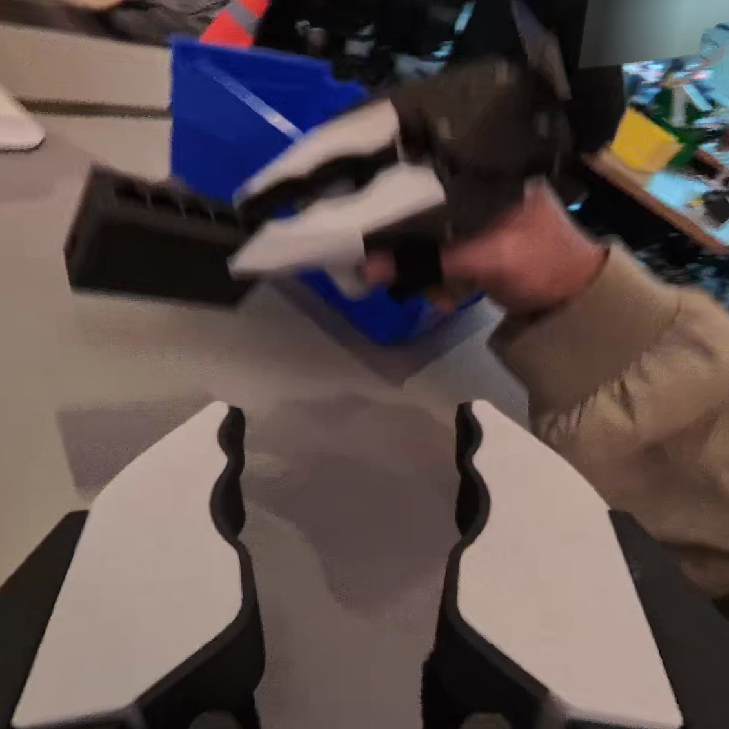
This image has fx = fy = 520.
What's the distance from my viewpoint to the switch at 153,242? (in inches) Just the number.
8.9

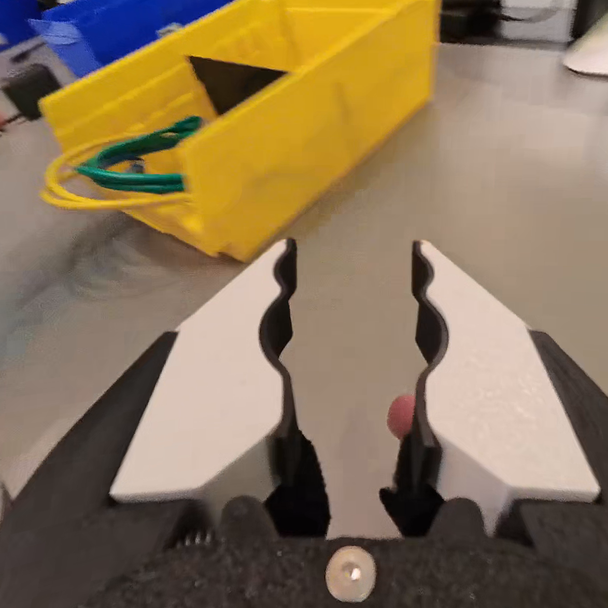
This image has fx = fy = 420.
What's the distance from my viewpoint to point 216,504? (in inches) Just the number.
2.7

